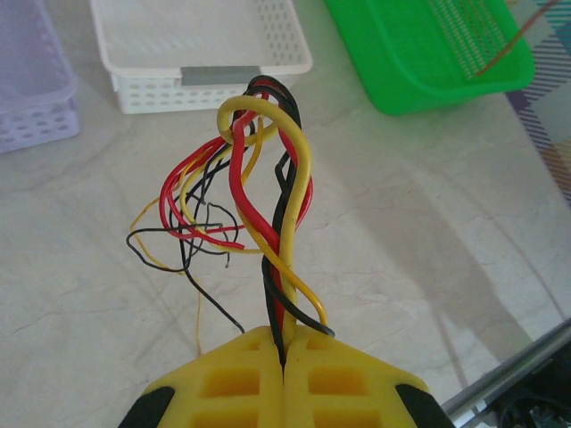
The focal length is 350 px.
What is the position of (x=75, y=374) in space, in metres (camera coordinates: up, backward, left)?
(-0.134, -0.291, 0.172)

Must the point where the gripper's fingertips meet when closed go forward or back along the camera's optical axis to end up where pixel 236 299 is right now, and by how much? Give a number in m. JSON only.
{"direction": "forward", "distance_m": 0.262}

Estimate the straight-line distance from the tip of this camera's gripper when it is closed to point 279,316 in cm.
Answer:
1.5

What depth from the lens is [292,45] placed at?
0.401 meters

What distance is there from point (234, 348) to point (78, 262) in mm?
297

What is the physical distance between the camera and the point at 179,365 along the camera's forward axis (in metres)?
0.319

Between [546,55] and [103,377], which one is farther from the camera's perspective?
[546,55]

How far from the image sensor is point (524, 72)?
0.491m

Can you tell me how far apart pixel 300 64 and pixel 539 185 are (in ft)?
1.516

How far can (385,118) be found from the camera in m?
0.505

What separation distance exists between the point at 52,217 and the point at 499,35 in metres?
0.646

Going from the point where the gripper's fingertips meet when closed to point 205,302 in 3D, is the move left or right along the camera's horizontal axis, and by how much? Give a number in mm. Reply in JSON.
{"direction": "left", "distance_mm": 74}

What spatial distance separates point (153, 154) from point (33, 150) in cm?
10.9

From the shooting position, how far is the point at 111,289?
0.320m

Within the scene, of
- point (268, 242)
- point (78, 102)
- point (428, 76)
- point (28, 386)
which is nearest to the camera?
point (268, 242)

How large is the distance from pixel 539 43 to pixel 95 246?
2.582 ft

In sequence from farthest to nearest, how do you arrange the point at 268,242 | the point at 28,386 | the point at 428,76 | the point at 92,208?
1. the point at 428,76
2. the point at 92,208
3. the point at 28,386
4. the point at 268,242

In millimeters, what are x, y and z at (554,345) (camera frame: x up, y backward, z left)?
(-177, -470, -372)

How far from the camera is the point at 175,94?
1.171 feet

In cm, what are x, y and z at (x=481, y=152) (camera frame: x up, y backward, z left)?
(10.1, -55.3, -31.9)

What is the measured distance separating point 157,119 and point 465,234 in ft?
1.400

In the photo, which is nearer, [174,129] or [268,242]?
[268,242]

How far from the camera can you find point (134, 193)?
35.4 cm

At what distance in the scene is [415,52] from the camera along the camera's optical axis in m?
0.569

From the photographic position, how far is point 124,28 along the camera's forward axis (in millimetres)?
406

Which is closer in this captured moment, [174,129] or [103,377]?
[103,377]

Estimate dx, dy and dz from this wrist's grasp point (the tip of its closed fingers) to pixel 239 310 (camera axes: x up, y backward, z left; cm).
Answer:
(-6.1, -25.9, 4.2)
